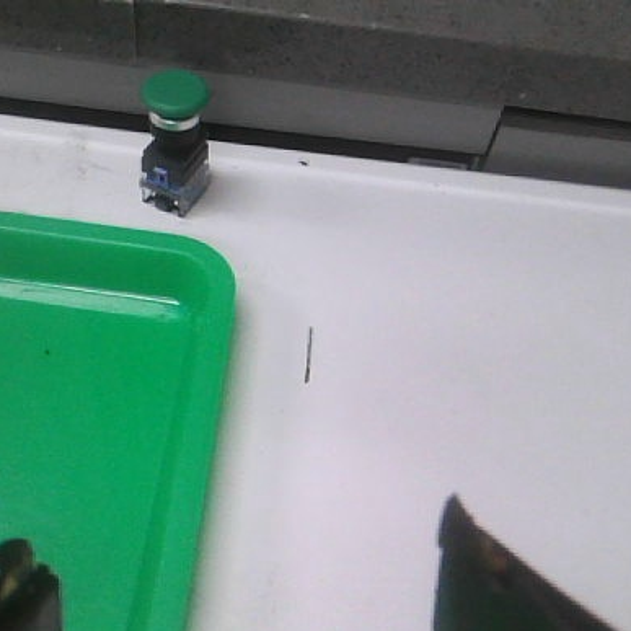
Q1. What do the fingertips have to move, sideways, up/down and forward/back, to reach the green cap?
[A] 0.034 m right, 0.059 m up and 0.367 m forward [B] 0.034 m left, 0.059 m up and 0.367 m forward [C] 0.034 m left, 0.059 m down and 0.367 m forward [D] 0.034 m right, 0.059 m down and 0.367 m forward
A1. B

